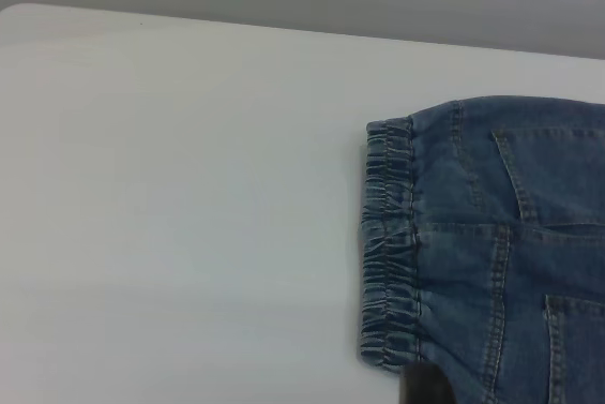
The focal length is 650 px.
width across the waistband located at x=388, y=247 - 43 mm
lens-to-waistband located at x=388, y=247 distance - 520 mm
